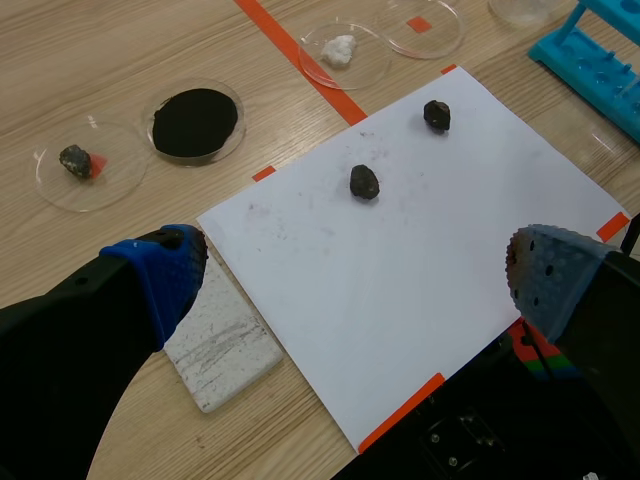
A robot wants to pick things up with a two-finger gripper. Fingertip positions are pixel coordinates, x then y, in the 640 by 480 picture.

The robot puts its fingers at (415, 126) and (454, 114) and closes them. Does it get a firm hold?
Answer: Yes

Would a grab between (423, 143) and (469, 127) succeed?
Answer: No

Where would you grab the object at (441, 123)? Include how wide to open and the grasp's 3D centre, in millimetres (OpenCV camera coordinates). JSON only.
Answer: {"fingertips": [[413, 123], [455, 117]], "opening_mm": 41, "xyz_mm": [100, -115, 353]}

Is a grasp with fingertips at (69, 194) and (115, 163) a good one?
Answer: No

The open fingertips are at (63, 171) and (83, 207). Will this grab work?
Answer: No

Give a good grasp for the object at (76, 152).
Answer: [[58, 181], [104, 152]]

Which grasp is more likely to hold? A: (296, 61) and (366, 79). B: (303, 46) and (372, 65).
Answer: B

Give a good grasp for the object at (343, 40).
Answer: [[314, 48], [363, 59]]

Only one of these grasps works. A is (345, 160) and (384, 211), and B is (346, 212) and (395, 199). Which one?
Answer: A

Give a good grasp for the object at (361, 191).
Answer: [[338, 192], [386, 179]]

